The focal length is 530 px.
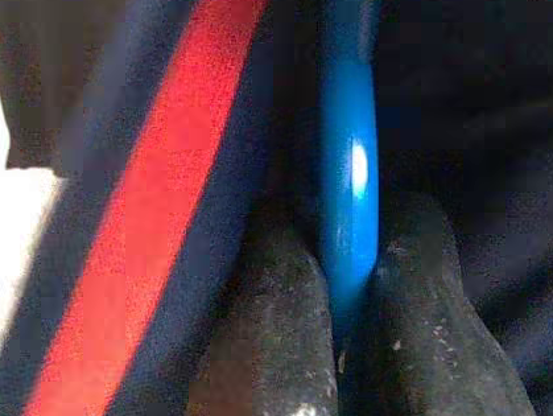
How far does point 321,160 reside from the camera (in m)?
0.076

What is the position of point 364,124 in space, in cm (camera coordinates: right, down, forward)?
(1.3, -1.2, 7.5)

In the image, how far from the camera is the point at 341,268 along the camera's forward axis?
0.231 ft

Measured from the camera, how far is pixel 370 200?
7.2cm

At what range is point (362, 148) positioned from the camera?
0.243ft

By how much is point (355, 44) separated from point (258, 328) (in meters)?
0.044

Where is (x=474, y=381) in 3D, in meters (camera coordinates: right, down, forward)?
(0.021, 0.018, 0.055)

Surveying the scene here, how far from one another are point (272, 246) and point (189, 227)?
0.012m

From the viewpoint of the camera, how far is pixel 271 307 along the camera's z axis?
0.204 ft

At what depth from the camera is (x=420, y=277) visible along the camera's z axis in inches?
2.59

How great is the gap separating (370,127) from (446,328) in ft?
0.101

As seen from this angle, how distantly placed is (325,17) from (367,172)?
2.4 centimetres

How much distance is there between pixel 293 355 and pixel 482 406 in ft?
0.066

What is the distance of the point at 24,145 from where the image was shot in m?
0.899

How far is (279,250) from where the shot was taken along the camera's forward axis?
73mm

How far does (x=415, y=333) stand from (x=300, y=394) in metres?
0.015

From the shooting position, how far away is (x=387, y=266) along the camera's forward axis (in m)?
0.070

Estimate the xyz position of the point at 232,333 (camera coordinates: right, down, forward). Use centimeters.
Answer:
(-0.5, 1.5, 6.1)
